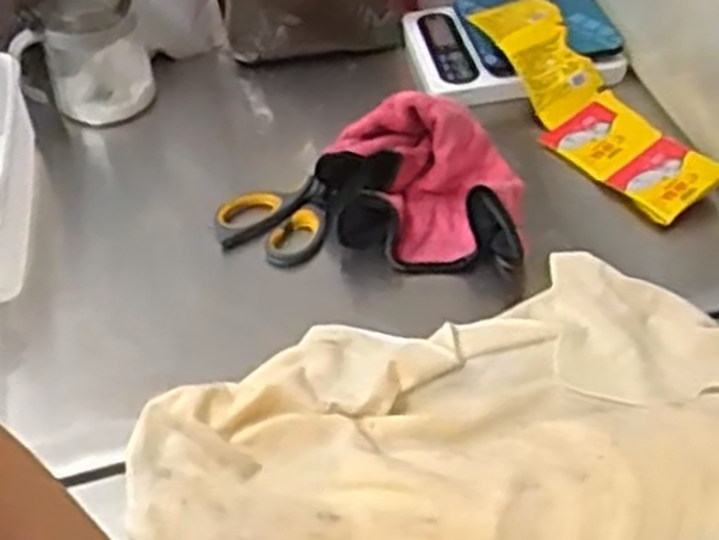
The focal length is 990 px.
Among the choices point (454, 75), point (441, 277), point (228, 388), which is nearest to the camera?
point (228, 388)

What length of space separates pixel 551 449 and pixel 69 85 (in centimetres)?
54.9

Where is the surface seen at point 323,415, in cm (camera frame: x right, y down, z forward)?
(-2.2, 8.9, 60.3)

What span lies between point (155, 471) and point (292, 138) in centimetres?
38.6

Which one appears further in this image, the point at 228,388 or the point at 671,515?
the point at 228,388

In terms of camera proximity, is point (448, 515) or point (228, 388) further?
point (228, 388)

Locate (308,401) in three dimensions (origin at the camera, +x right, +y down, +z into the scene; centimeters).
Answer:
(-3.2, 8.1, 60.9)

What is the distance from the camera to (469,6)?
0.898 metres

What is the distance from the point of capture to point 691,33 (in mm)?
745

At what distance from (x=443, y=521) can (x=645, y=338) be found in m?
0.198

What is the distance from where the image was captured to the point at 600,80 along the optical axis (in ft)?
2.687

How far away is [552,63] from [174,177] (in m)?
0.345

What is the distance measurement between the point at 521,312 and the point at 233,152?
1.149 ft

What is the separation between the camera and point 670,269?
2.235 feet

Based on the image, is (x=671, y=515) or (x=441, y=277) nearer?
(x=671, y=515)

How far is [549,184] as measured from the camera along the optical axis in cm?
78.4

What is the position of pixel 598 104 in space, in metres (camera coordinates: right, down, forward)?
(0.195, -0.134, 0.804)

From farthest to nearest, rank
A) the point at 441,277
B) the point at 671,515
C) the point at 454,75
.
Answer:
1. the point at 454,75
2. the point at 441,277
3. the point at 671,515

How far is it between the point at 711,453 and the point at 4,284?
1.573 ft

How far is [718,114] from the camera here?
2.501 ft

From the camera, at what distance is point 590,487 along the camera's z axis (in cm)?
54.2

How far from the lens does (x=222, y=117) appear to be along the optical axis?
36.15 inches

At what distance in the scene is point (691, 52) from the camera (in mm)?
759
